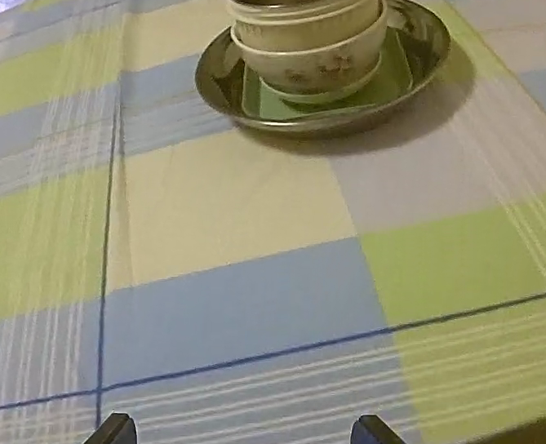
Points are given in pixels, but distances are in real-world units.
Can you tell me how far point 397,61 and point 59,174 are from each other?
31.1 centimetres

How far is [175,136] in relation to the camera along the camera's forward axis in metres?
0.520

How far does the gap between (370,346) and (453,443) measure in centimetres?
7.5

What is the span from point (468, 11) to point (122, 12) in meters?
0.430

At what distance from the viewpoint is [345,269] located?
0.378m

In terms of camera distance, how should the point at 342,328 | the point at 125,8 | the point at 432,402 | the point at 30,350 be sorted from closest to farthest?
the point at 432,402, the point at 342,328, the point at 30,350, the point at 125,8

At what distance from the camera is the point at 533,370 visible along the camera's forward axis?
30.0 cm

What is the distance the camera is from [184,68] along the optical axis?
1.975 ft

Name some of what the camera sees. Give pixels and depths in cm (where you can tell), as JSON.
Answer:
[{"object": "round steel plate", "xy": [425, 44], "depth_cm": 49.1}, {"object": "green square plate", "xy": [397, 77]}, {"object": "white flowered bowl", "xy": [319, 64], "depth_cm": 44.2}, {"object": "checked tablecloth", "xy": [164, 224], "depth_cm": 44.3}]

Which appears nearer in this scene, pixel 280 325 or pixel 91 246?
pixel 280 325

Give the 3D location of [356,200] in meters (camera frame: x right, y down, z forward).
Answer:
(0.057, -0.015, 0.419)

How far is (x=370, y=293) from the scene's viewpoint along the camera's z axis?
0.360m

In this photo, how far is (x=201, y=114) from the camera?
535 millimetres

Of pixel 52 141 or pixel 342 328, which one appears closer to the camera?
pixel 342 328

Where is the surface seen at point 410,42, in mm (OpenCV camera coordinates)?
(121, -158, 511)

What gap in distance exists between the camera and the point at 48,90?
64.2 centimetres

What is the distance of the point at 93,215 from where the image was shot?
18.55 inches

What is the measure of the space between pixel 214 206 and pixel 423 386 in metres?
0.208
